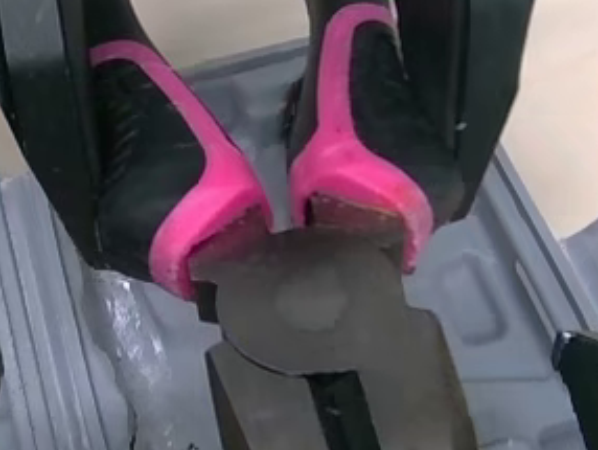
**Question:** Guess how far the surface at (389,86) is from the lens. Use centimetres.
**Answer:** 11.3 cm

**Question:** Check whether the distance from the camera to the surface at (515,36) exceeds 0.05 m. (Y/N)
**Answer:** Y

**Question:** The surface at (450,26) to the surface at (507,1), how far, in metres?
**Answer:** 0.007 m

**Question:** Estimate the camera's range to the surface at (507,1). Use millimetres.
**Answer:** 107 mm

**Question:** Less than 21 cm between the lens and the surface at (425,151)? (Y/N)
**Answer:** Y

